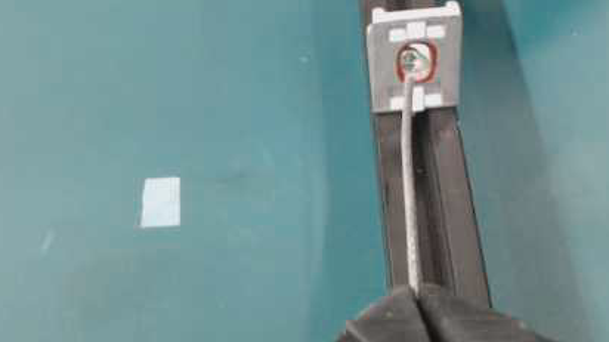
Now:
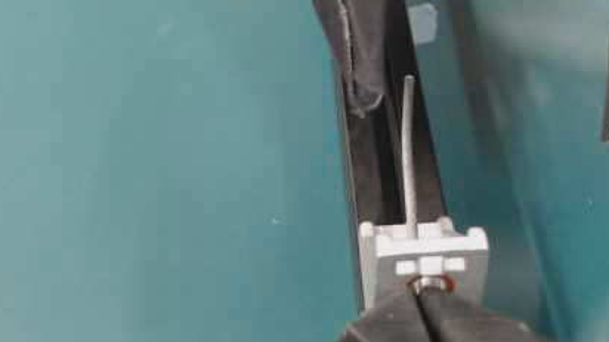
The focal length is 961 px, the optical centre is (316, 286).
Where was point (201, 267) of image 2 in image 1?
[243, 95]
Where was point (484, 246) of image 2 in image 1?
[457, 14]
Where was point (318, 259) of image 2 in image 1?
[341, 87]
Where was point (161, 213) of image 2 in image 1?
[209, 57]
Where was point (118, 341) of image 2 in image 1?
[176, 151]
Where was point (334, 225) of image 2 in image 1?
[355, 61]
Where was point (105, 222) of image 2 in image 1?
[163, 65]
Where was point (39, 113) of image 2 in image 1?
out of view
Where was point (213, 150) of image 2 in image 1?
[252, 7]
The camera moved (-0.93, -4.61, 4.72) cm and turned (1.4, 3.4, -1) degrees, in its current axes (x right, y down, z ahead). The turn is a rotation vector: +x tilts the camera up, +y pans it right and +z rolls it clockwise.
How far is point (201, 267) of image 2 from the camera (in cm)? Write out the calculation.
Same point in image 1: (243, 95)
Lens distortion: small
With the camera's turn undone = (243, 95) rotated by (-1.4, -3.4, 1) degrees = (189, 116)
Disparity in y = 116 - 267 = -151 px
Pixels from centre = 116 - 286 = -170 px
Depth = (focal length * move down - pixels from centre * move ahead) / disparity = (961 * (-4.61) - (-170) * 4.72) / (-151) = (-4430.21 - (-802.4)) / (-151) = -3627.81 / (-151) = 24.0 cm
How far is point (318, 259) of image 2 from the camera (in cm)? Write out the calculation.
Same point in image 1: (341, 87)
Lens distortion: small
With the camera's turn undone = (341, 87) rotated by (-1.4, -3.4, 1) degrees = (287, 111)
Disparity in y = 111 - 259 = -148 px
Pixels from centre = 111 - 286 = -175 px
Depth = (focal length * move down - pixels from centre * move ahead) / disparity = (961 * (-4.61) - (-175) * 4.72) / (-148) = (-4430.21 - (-826)) / (-148) = -3604.21 / (-148) = 24.4 cm
